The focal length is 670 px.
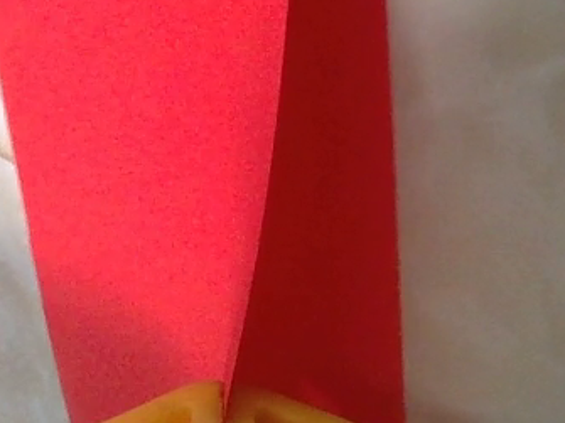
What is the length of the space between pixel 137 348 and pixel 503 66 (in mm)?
92

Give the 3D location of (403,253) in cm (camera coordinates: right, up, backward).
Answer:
(1.5, -0.5, -8.4)

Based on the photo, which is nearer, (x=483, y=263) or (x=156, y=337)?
(x=483, y=263)

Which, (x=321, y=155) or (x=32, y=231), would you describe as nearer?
(x=321, y=155)

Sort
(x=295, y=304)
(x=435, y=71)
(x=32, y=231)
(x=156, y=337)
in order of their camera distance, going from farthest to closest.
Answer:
1. (x=32, y=231)
2. (x=156, y=337)
3. (x=295, y=304)
4. (x=435, y=71)

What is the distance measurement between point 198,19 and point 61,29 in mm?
38

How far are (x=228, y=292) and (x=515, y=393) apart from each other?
44 millimetres

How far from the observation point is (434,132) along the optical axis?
0.07 meters

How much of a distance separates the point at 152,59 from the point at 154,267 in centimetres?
3.8

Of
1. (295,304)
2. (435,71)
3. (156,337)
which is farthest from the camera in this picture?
(156,337)

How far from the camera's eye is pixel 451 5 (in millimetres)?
68

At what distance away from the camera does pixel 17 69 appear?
13.1 centimetres

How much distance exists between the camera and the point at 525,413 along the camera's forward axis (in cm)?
8.0

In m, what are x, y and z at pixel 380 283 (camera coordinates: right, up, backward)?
(0.012, -0.009, -0.086)

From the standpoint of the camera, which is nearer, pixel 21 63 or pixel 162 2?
pixel 162 2

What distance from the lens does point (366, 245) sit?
0.09m

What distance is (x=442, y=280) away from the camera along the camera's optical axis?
0.267ft

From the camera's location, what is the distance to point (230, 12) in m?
0.09

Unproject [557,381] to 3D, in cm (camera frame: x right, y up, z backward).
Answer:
(2.9, -1.8, -7.6)

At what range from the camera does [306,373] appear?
9.6cm

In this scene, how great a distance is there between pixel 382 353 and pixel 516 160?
33 mm

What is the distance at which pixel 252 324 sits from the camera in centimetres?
9.9

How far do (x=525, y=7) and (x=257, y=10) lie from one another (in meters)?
0.03
